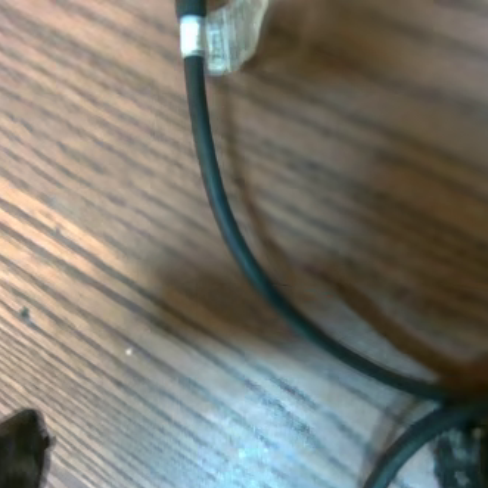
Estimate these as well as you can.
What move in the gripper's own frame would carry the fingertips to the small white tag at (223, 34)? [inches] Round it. left by 0 inches, up by 3 inches and forward by 1 inch
